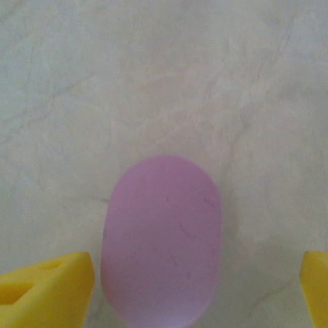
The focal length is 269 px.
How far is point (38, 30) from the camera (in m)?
0.131
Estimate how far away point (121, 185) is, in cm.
9.5
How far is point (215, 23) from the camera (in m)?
0.130
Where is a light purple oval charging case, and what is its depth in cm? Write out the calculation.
Location: (161, 241)
Edges: (103, 237), (220, 246)
Span in the image = √((220 - 103)² + (246 - 237)²) = 117 px
Actual span ≈ 4.0 cm
Depth = focal length · actual span / span in the image = 269 · 4.0 / 117 = 9.2 cm
